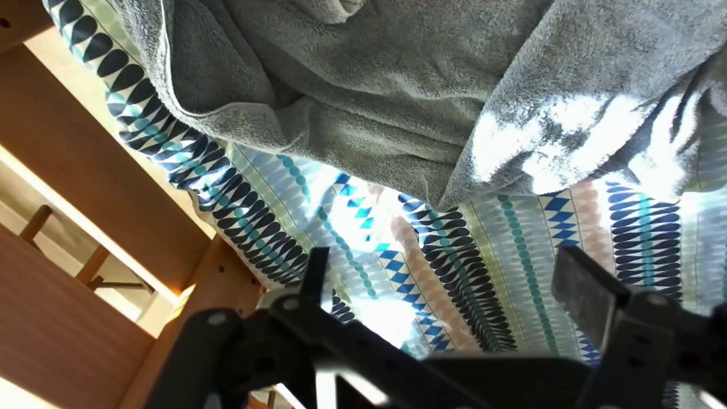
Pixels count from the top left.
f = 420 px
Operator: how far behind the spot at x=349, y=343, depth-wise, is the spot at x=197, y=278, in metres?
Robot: approximately 0.608 m
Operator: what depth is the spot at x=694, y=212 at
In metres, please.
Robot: approximately 0.615 m
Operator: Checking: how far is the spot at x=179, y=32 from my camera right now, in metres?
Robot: approximately 0.328 m
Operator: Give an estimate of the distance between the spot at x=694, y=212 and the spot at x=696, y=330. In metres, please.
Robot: approximately 0.641 m
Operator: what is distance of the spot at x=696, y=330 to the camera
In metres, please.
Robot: approximately 0.111 m
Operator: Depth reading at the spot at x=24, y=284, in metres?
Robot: approximately 0.495 m
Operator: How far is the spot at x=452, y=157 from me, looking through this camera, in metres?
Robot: approximately 0.575 m
